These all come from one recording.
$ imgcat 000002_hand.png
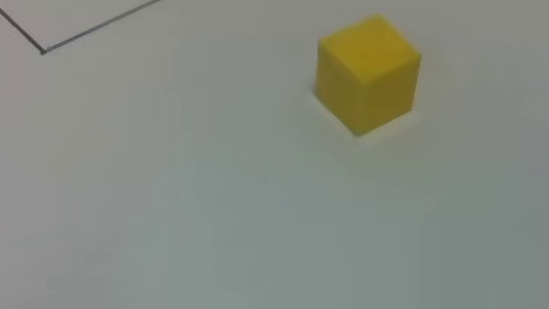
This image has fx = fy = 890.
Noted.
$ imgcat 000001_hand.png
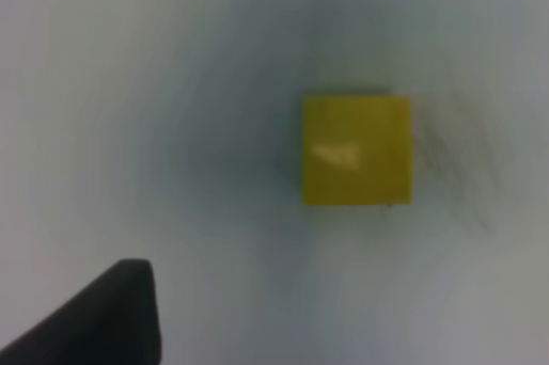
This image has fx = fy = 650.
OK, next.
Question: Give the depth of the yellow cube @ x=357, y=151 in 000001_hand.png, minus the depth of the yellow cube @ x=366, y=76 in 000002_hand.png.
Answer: -0.21 m

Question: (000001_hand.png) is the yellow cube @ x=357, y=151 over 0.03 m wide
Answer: Yes

